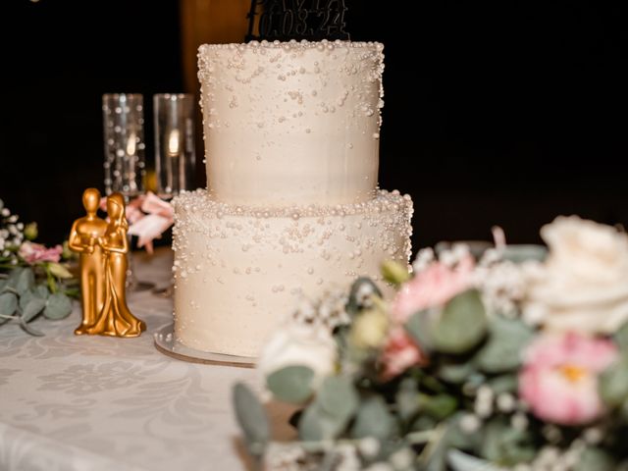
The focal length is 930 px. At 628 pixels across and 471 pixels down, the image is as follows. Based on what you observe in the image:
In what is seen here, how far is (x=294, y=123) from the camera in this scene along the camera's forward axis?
1.88 metres

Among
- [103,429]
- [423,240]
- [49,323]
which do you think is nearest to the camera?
[103,429]

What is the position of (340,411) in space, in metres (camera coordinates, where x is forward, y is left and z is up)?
(1.09, -0.03, -0.21)

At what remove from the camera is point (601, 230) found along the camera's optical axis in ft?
3.34

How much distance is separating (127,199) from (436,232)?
2585 mm

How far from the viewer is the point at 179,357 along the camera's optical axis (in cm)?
195

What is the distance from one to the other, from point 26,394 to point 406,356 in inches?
35.2

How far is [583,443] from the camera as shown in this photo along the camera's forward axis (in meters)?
1.04

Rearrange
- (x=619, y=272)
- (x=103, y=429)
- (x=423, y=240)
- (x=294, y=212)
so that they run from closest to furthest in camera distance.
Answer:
(x=619, y=272) < (x=103, y=429) < (x=294, y=212) < (x=423, y=240)

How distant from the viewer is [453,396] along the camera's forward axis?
116cm

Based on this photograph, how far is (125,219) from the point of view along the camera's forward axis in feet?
7.00

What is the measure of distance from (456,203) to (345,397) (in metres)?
4.03

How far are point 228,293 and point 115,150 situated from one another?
890mm

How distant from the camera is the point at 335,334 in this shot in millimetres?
1341

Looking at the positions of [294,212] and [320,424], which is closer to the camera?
[320,424]

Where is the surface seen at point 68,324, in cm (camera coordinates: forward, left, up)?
(227, 60, -22)

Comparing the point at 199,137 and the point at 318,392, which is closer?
the point at 318,392

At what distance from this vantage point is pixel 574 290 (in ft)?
3.30

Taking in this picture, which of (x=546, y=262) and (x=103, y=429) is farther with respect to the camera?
(x=103, y=429)

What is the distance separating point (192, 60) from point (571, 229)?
453 cm

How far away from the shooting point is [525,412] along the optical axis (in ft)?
3.60

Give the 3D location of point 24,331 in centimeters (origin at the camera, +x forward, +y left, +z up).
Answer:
(219, 68, -22)

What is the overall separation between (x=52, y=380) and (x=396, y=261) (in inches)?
29.7
